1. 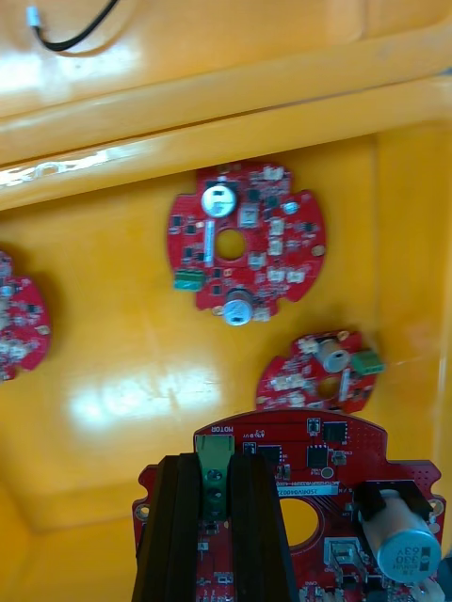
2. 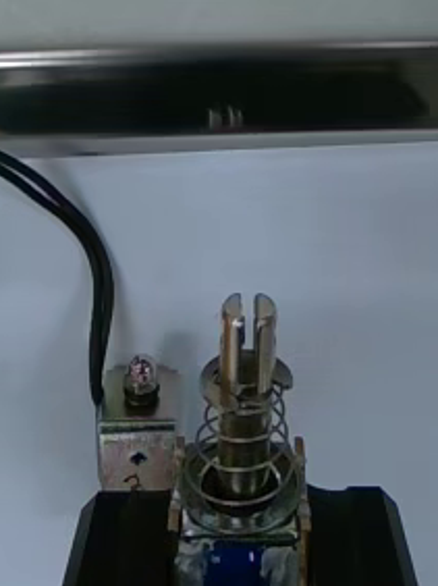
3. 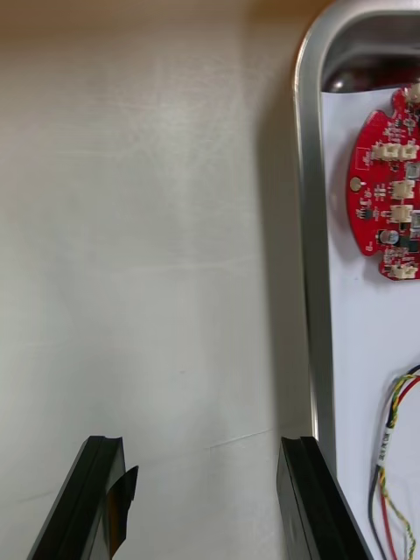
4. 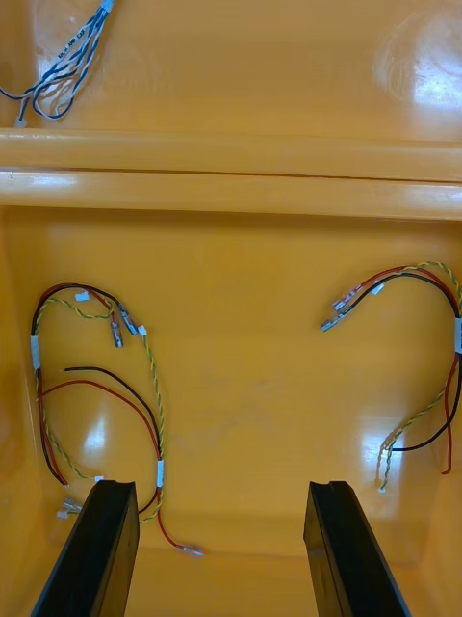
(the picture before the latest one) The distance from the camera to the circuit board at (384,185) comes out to sixteen centimetres.
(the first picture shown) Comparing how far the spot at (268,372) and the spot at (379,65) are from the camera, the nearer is the spot at (379,65).
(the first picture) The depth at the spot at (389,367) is twenty-five centimetres.
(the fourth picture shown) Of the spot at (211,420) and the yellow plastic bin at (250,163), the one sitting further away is the spot at (211,420).
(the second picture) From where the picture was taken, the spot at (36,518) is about seventeen centimetres away.
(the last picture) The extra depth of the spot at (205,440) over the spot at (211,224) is five centimetres.
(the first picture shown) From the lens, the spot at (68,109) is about thirteen centimetres away.
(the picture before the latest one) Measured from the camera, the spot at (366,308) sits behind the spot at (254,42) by three centimetres.
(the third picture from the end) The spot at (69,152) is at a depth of fourteen centimetres.
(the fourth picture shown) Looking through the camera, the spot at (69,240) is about twenty-three centimetres away.
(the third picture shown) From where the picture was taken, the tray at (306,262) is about seventeen centimetres away.
